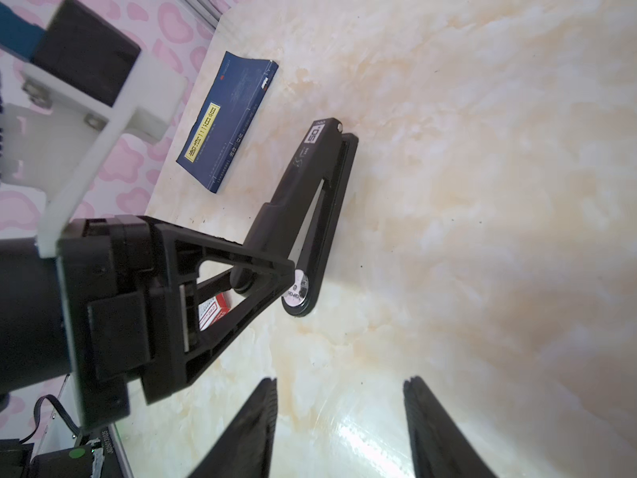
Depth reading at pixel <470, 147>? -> 16.6 cm
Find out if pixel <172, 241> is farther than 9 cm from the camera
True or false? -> true
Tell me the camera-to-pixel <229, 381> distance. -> 26.0 cm
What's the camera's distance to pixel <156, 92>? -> 12.4 cm
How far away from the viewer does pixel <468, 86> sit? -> 17.8 cm
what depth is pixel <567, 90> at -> 13.8 cm
